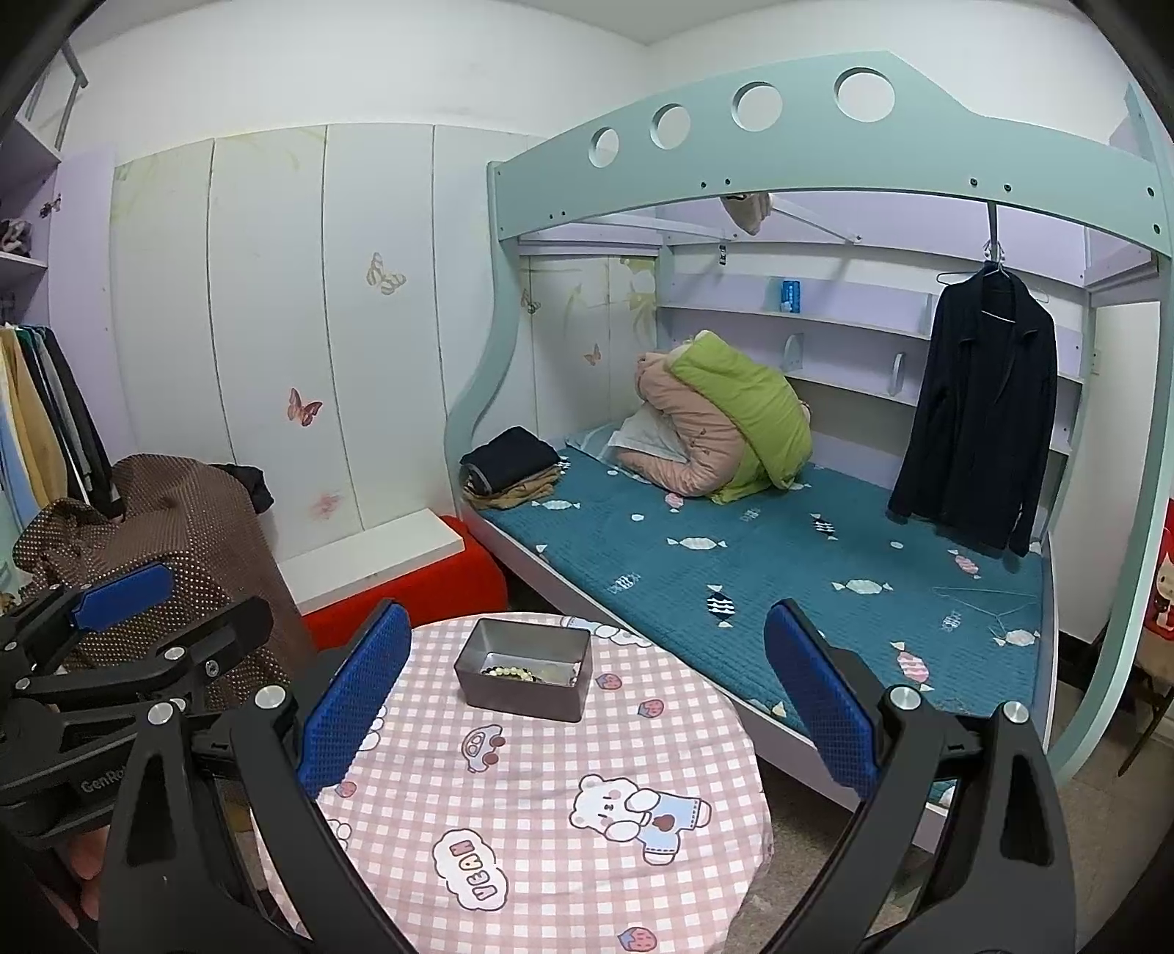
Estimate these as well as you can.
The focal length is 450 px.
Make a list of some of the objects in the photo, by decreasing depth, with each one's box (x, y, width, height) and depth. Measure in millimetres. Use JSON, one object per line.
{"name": "white board", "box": [607, 258, 50, 162], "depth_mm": 1966}
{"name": "white board", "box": [531, 258, 80, 184], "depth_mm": 1866}
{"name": "folded dark clothing", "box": [460, 427, 99, 70], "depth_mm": 1577}
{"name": "blue can", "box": [780, 280, 21, 34], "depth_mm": 1536}
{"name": "white board", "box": [433, 126, 108, 318], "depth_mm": 1508}
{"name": "green blanket", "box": [666, 332, 146, 170], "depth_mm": 1440}
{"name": "red storage box", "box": [305, 516, 203, 133], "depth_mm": 1437}
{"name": "white board", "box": [323, 124, 130, 404], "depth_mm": 1260}
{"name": "white board", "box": [279, 509, 185, 106], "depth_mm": 1257}
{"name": "teal bed", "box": [484, 448, 560, 284], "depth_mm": 1134}
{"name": "white board", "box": [208, 127, 153, 434], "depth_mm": 1048}
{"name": "gray rectangular box", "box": [454, 618, 138, 104], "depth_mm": 543}

